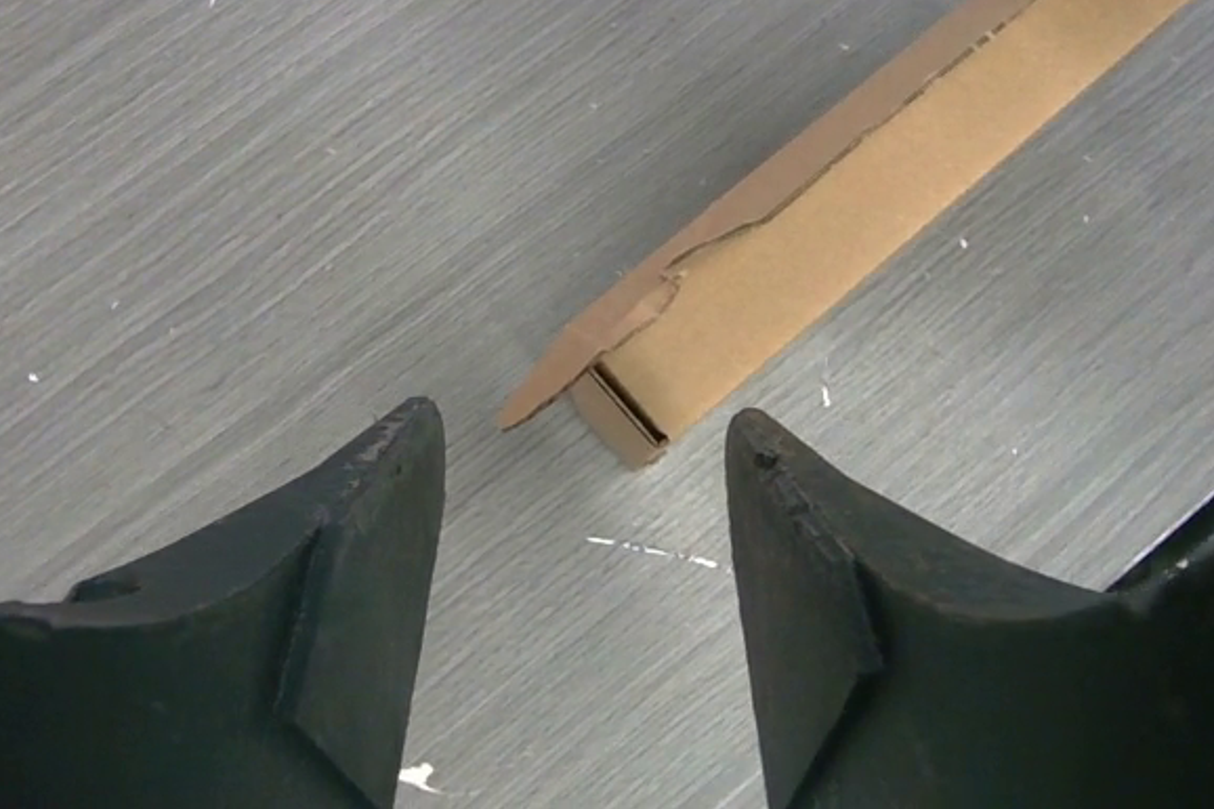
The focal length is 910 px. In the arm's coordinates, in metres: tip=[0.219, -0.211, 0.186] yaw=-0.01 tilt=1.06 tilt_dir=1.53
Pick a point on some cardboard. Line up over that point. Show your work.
Cardboard: pixel (822, 213)
Spot straight below the gripper: (560, 456)
Offset right in the picture ≈ 0.053 m
Offset up in the picture ≈ 0.047 m
Picture right, in the arm's axes = (cos(yaw), sin(yaw)) = (cos(-0.01), sin(-0.01)) = (1.000, -0.010)
Picture up, in the arm's axes = (-sin(yaw), cos(yaw)) = (0.010, 1.000)
Move = offset right × picture right + offset up × picture up = 0.053 × (1.000, -0.010) + 0.047 × (0.010, 1.000) = (0.053, 0.046) m
New position = tip + move = (0.219, -0.211) + (0.053, 0.046) = (0.272, -0.165) m
Length of the move = √(0.053² + 0.046²) = 0.070 m
Lined up before moving (within 0.02 m)? 0.070 ≥ 0.02, so no
